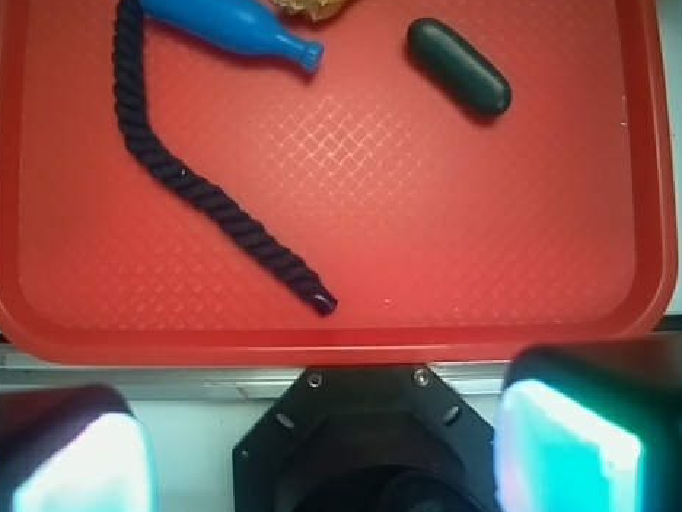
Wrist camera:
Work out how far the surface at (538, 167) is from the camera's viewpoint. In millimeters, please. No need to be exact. 289 millimetres.
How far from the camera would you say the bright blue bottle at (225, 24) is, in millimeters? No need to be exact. 257 millimetres.
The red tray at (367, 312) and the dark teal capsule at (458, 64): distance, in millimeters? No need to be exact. 150 millimetres.
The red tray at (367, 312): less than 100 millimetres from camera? No.
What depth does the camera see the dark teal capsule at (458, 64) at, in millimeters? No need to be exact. 268 millimetres.
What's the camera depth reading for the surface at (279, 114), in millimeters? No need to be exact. 280 millimetres.
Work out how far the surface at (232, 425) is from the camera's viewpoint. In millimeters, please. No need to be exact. 280 millimetres.
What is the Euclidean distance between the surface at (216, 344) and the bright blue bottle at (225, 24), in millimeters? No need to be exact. 178 millimetres.
